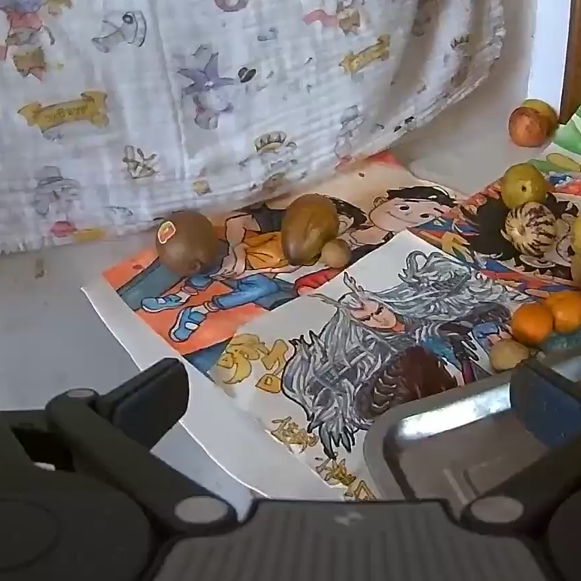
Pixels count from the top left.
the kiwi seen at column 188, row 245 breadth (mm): 56
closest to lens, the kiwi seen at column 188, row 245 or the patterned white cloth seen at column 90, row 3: patterned white cloth
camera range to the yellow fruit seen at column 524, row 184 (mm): 531
